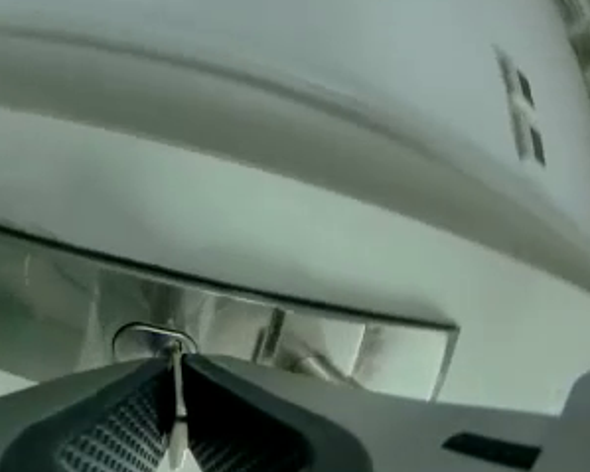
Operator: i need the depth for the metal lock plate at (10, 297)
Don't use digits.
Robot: ten centimetres
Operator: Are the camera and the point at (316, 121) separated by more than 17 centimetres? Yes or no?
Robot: yes
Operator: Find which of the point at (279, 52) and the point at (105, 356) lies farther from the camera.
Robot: the point at (279, 52)
